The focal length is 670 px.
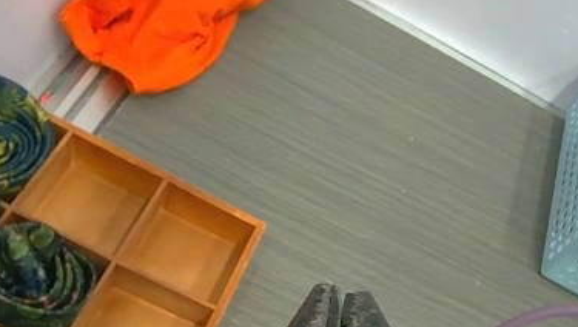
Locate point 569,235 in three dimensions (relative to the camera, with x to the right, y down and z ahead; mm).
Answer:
(281, 71, 641)

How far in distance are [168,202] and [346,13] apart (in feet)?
1.162

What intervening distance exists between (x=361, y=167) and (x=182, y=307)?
25.0cm

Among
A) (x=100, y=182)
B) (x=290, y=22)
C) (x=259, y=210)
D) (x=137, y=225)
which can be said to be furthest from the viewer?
(x=290, y=22)

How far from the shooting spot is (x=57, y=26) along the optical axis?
0.659m

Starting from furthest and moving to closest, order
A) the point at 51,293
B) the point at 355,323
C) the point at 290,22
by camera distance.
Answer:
the point at 290,22 > the point at 51,293 > the point at 355,323

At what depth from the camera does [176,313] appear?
1.754ft

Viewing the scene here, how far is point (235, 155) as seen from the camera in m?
0.646

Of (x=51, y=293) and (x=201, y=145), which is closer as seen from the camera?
(x=51, y=293)

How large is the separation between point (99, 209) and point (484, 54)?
1.676ft

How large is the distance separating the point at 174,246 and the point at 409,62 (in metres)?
0.376

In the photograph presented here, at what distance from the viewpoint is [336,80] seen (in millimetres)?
739

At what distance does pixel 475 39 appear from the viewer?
32.73 inches

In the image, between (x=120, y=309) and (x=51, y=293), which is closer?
(x=51, y=293)

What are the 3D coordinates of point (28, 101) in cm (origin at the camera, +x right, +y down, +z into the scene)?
(-20.1, -4.7, 54.2)

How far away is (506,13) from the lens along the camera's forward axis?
0.794m

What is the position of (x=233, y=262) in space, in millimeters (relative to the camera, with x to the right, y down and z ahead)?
(-46, 85, 569)

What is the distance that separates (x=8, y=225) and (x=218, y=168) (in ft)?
0.686

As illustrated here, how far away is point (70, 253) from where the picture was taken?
489mm

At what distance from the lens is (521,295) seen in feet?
2.150

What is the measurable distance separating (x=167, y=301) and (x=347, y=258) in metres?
0.178

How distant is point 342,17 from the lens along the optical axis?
0.799m

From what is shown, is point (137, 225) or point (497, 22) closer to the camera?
point (137, 225)
